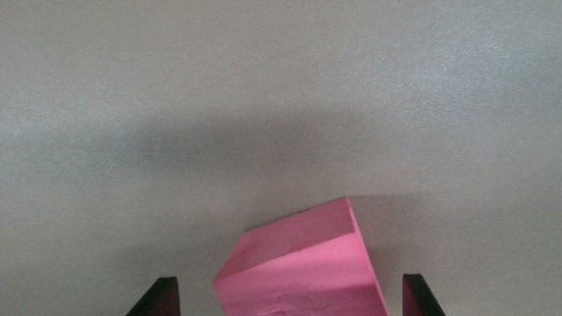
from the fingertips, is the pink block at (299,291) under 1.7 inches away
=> Yes.
